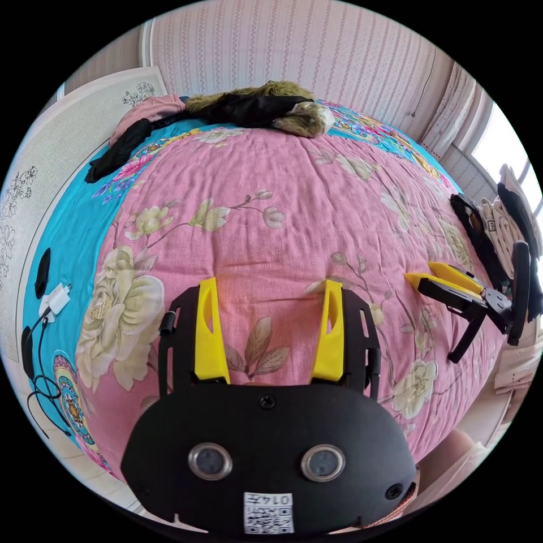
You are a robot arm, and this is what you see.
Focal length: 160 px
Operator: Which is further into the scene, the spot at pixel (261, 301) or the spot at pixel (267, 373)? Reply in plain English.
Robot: Probably the spot at pixel (261, 301).
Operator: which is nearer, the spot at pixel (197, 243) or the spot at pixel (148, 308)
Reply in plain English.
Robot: Closer: the spot at pixel (148, 308)
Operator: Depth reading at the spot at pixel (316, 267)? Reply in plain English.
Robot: It's roughly 0.202 m from the lens.
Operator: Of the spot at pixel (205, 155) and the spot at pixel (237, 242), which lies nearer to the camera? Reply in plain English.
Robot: That would be the spot at pixel (237, 242).
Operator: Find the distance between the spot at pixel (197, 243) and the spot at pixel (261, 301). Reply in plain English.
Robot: Looks like 0.121 m.
